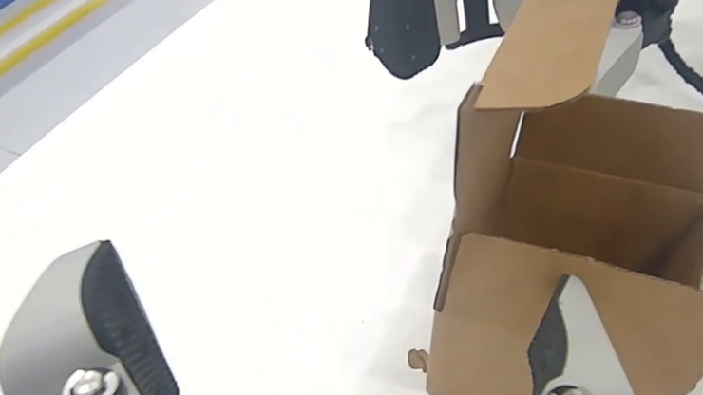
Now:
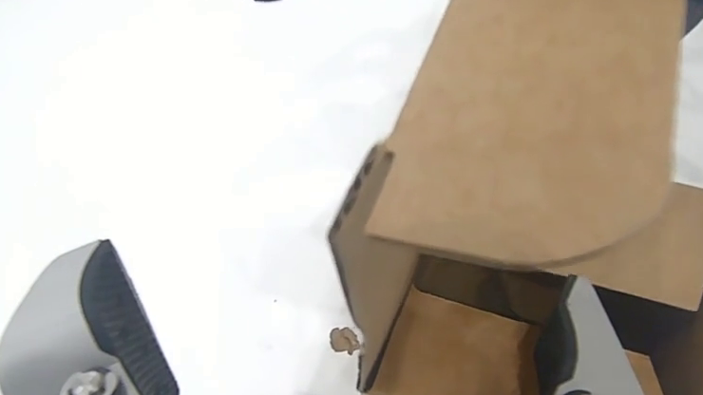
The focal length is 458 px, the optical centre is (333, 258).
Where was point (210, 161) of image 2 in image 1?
[312, 205]
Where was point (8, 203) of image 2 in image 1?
[145, 223]
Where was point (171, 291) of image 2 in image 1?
[273, 304]
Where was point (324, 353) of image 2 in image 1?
[400, 367]
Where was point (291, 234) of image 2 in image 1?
[376, 268]
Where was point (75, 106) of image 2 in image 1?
[204, 154]
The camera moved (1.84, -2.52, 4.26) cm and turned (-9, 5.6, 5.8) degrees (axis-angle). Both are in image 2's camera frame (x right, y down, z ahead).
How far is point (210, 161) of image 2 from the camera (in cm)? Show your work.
Match in image 1: (312, 205)
Lens distortion: small
With the camera's turn undone = (312, 205) rotated by (9, -5.6, -5.8) degrees = (256, 134)
Shift in x = 256 - 210 = 46 px
Pixels from centre = 256 - 333 = -77 px
Depth = (focal length * move right - pixels from centre * move ahead) / shift = (458 * 1.84 - (-77) * 4.26) / 46 = (842.72 - (-328.02)) / 46 = 1170.74 / 46 = 25.5 cm
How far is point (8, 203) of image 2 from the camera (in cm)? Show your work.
Match in image 1: (145, 223)
Lens distortion: too large to triangulate
Depth by eye: about 24.2 cm
